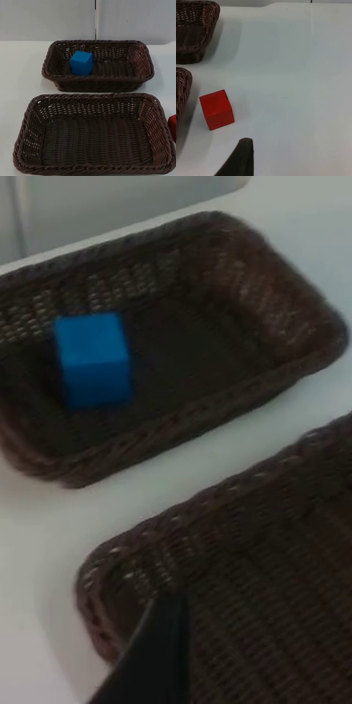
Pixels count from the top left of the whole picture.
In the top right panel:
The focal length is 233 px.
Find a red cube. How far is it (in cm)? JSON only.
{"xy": [216, 110], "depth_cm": 41.0}
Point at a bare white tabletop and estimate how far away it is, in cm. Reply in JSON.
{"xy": [313, 87], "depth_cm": 50.0}
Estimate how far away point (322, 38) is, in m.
0.605
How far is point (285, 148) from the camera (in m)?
0.411
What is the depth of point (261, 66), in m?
0.544
